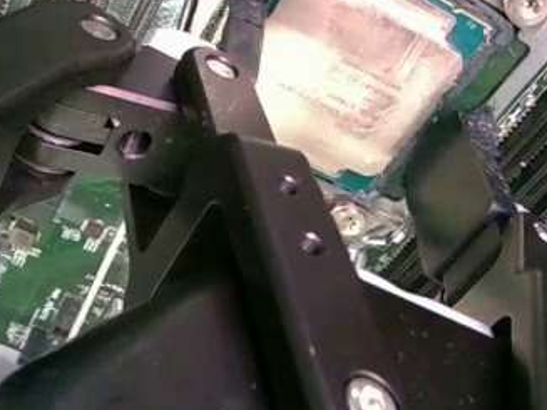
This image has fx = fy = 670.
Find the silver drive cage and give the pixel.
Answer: not in frame
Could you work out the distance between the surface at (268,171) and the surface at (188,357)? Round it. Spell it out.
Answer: one inch
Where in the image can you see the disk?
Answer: not in this picture
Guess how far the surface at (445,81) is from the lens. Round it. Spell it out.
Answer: six inches
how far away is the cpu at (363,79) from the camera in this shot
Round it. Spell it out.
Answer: six inches
